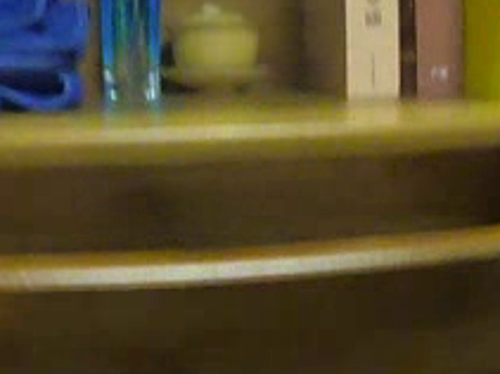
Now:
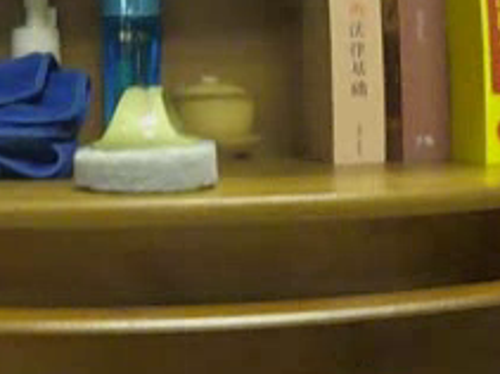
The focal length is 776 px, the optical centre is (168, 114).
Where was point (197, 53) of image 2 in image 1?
out of view
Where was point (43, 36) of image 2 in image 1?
out of view
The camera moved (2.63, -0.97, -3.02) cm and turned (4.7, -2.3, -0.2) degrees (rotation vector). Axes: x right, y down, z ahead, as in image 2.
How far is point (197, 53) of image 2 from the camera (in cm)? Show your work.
Match in image 1: out of view, so can't triangulate
Depth by eye ≈ 77.7 cm
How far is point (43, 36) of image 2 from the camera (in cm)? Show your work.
Match in image 1: out of view, so can't triangulate
Depth by eye ≈ 73.3 cm
